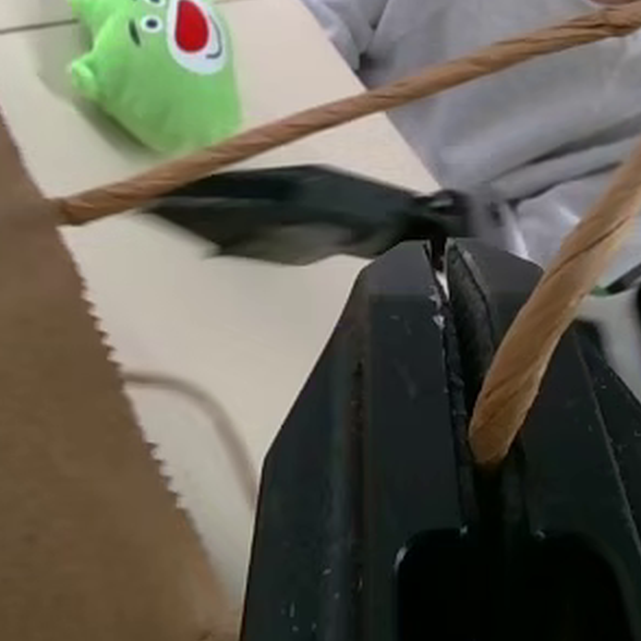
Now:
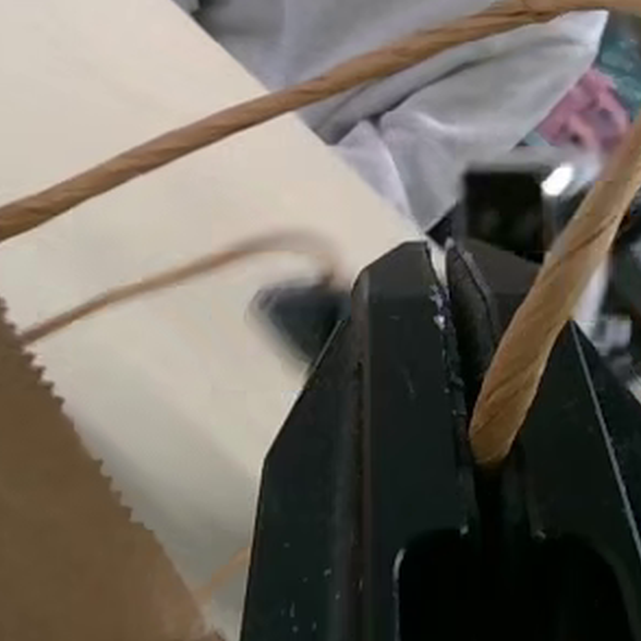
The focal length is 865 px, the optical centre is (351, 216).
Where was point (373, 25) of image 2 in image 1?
[529, 112]
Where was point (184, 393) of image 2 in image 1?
hidden
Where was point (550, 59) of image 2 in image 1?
out of view
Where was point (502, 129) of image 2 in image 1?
out of view
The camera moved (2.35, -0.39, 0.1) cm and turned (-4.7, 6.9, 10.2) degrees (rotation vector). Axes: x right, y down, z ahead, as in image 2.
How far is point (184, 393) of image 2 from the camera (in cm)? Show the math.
In image 1: hidden, so can't triangulate
Depth by eye: about 36.9 cm
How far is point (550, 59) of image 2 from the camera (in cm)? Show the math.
In image 1: out of view, so can't triangulate
Depth by eye: about 80.1 cm
